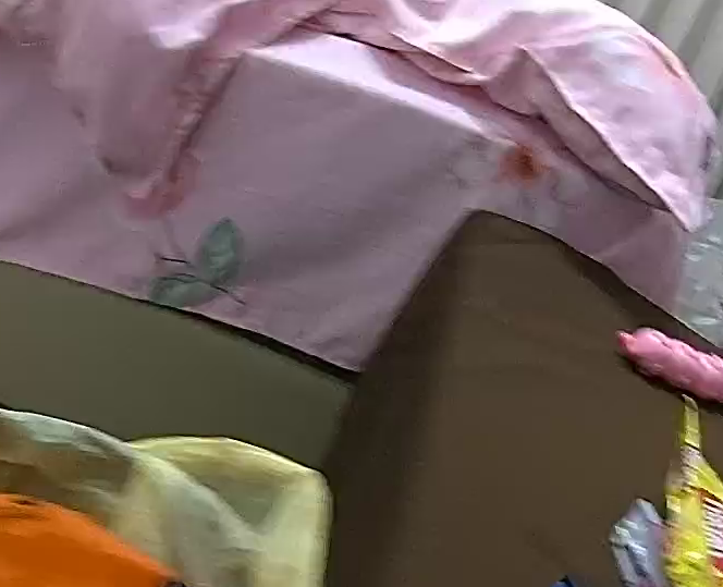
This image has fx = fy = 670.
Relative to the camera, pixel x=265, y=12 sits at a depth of 20.9 in.
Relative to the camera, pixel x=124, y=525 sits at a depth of 8.7 in.
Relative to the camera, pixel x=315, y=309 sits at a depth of 23.9 in.
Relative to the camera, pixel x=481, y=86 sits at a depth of 21.1 in.
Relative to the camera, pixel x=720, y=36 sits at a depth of 75.3 in.
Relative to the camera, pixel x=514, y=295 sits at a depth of 16.0 in.
